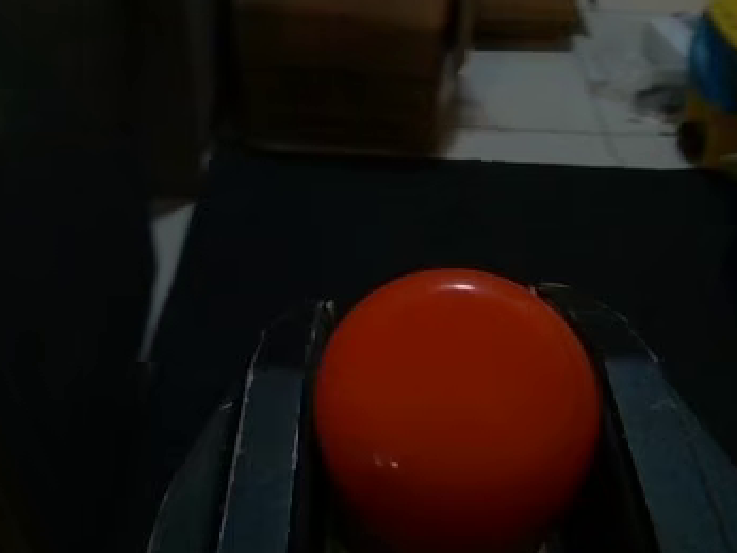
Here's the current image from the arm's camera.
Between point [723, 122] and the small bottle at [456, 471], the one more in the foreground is the small bottle at [456, 471].
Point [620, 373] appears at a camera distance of 3.2 in.
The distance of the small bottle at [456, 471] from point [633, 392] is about 0.7 in.
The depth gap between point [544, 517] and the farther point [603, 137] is 55.2 in.
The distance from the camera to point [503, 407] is 2.9 in.
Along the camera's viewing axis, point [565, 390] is 3.0 in out.
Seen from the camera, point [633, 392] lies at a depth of 3.2 in.
